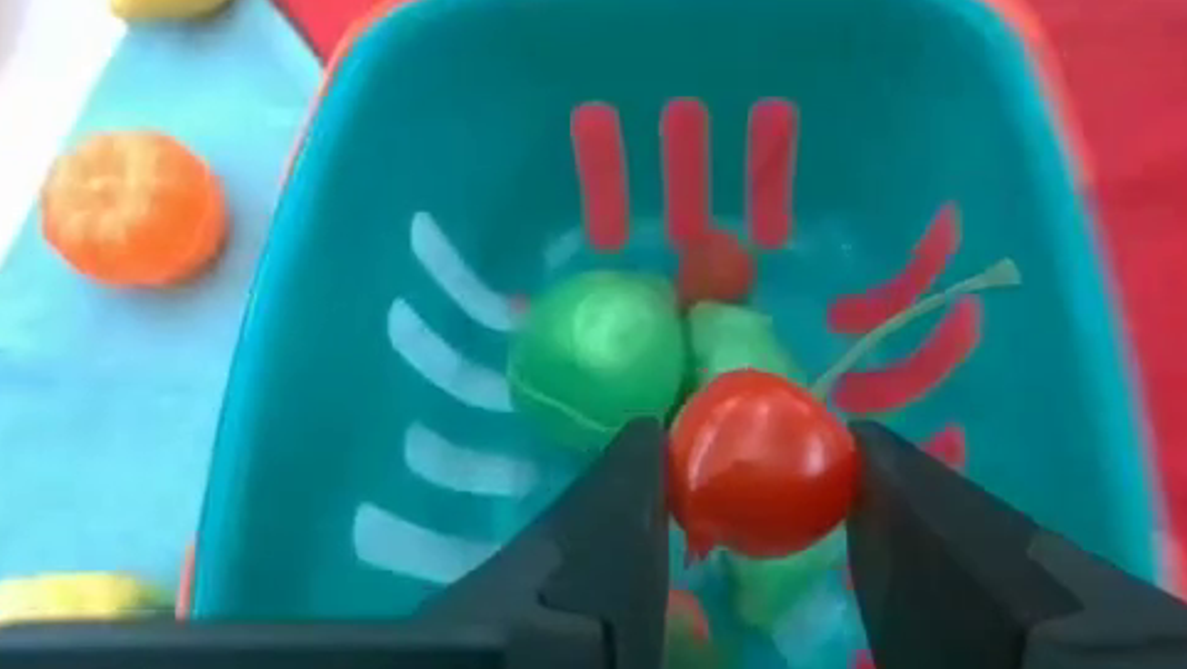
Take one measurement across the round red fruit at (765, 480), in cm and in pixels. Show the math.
Real size ≈ 2.3 cm
Opposite edges: (765, 373), (765, 554)
Size in pixels = 554 - 373 = 181 px
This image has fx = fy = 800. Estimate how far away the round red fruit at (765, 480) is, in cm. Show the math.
Depth = focal length × real size / size in pixels = 800 × 2.3 / 181 = 10.2 cm
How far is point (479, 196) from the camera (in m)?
0.237
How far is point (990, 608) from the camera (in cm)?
6.3
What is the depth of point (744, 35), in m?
0.216
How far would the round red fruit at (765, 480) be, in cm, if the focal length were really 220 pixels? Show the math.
Depth = focal length × real size / size in pixels = 220 × 2.3 / 181 = 2.8 cm
